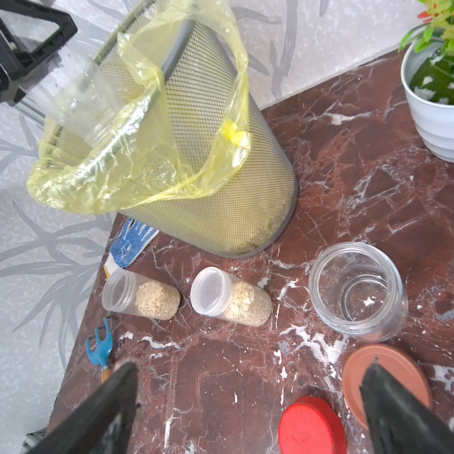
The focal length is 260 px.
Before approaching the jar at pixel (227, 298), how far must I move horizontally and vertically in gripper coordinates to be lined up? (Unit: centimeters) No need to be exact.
left 3 cm and down 12 cm
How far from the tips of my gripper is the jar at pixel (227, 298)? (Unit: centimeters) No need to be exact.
about 21 cm
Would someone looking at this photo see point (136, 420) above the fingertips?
no
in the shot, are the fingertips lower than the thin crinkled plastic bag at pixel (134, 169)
yes
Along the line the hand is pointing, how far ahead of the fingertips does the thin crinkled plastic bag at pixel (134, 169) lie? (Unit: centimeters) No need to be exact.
about 16 cm
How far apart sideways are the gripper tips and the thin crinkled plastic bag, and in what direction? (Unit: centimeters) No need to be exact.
left 10 cm
